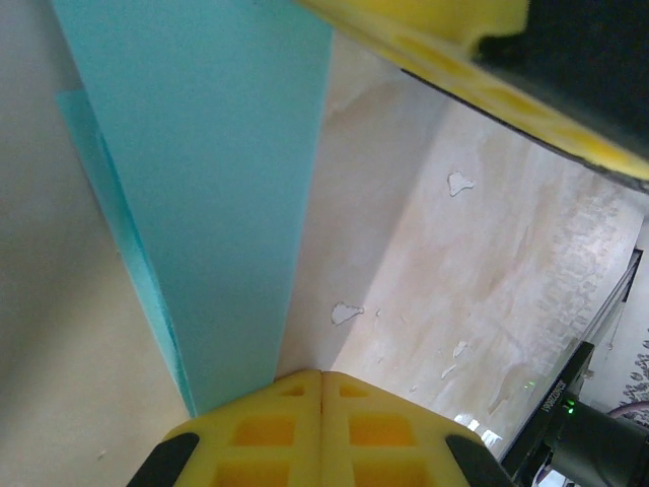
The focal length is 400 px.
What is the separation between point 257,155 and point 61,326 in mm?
37

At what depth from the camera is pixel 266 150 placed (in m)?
0.065

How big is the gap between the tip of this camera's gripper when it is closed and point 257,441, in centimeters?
2.4

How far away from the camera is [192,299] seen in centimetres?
6.4

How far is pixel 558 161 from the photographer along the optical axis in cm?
17.3

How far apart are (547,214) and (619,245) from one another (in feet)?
0.850

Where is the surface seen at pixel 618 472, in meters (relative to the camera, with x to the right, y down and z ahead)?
(0.225, 0.168, 0.296)

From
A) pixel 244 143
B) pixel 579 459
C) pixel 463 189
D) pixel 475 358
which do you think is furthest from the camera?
pixel 579 459

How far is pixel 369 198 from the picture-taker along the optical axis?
0.089m

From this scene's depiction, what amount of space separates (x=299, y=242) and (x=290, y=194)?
0.034 feet

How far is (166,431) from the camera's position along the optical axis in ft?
0.225

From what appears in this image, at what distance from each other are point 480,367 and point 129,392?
161 millimetres

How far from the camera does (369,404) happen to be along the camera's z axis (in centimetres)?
7.5

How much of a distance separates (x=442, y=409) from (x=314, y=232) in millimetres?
121

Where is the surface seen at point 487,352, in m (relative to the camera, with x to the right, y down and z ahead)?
(0.078, 0.048, 0.182)

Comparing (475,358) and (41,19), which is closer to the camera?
(41,19)

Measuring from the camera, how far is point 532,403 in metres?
0.303

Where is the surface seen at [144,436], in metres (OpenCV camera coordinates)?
(-0.029, 0.032, 0.066)

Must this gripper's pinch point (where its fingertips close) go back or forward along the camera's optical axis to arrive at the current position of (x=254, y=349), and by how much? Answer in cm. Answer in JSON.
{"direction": "back", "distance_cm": 1.7}

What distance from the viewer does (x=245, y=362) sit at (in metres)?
0.076

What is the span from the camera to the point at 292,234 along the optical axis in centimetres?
7.5

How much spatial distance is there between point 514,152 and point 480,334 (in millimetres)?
76

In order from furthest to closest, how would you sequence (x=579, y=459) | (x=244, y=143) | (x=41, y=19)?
1. (x=579, y=459)
2. (x=244, y=143)
3. (x=41, y=19)

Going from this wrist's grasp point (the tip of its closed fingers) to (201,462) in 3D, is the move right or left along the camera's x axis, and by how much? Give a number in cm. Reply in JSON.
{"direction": "left", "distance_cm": 1.8}

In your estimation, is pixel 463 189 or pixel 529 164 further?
pixel 529 164

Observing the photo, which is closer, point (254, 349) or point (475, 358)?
point (254, 349)

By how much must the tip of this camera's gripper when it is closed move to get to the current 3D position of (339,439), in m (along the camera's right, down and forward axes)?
(0.003, -0.004, -0.031)
